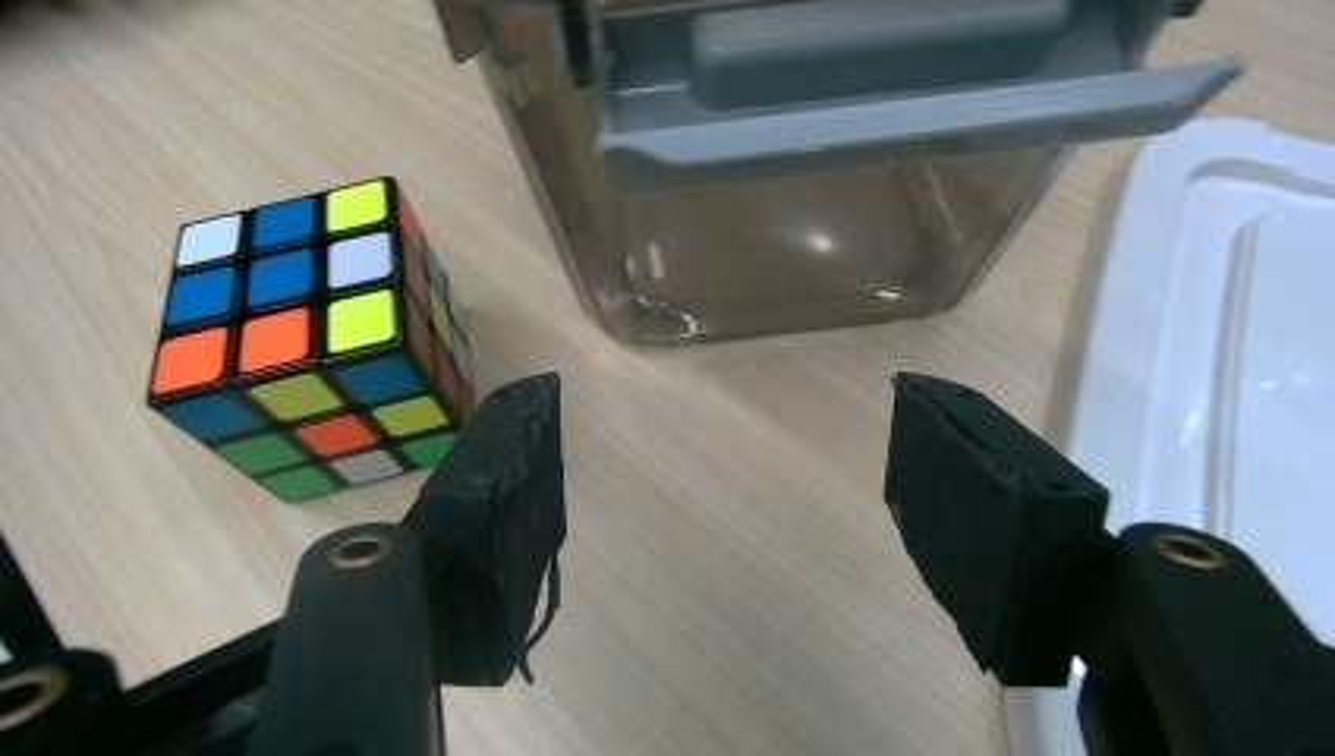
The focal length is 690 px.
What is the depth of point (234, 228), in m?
0.17
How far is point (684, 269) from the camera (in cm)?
17.3
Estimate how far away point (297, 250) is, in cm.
16.5
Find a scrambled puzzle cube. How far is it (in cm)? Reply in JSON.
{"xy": [313, 341], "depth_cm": 14.9}
